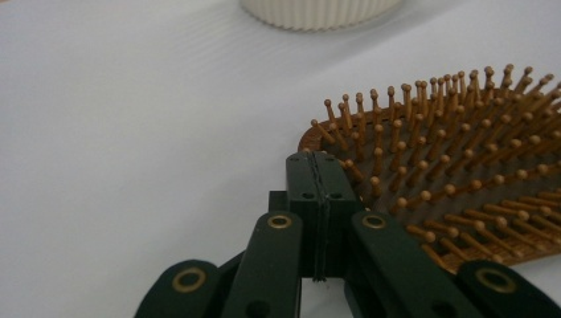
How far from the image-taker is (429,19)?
21.2 centimetres

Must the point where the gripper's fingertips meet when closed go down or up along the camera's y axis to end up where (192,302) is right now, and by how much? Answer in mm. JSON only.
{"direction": "down", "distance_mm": 18}

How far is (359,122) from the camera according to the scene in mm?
135

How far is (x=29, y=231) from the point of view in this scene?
13.5 centimetres

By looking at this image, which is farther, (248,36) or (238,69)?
(248,36)

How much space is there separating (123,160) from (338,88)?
131 millimetres

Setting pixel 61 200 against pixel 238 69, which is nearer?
pixel 61 200

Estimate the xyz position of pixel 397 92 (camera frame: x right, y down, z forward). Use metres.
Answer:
(0.071, -0.041, 0.174)

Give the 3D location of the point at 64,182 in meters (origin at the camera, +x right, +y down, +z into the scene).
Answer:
(-0.114, 0.012, 0.149)

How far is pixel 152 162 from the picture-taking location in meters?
0.154

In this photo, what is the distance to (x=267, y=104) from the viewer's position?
17.3 centimetres

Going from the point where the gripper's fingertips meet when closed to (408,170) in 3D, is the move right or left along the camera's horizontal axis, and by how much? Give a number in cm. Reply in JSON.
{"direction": "right", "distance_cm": 4.4}

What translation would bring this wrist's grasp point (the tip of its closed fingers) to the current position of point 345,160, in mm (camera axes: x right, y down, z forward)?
(19, -7, 13)

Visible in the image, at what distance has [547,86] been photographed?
0.561 feet

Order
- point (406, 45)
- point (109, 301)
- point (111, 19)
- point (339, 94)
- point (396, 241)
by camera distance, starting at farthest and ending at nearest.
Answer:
point (111, 19) → point (406, 45) → point (339, 94) → point (109, 301) → point (396, 241)

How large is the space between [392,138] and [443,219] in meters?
0.041

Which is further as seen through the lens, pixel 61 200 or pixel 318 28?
pixel 318 28

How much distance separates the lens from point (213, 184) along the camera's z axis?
5.69 inches

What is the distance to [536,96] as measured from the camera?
125 millimetres

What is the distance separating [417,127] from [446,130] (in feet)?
0.052

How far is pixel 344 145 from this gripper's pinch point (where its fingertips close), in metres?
0.031

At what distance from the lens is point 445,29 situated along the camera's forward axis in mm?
205

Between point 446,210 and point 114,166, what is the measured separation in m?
0.158

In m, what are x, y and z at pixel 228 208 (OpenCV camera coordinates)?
(-0.025, 0.024, 0.137)

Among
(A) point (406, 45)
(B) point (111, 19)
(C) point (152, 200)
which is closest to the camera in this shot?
(C) point (152, 200)

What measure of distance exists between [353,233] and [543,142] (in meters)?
0.107

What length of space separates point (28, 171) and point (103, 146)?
0.040 metres
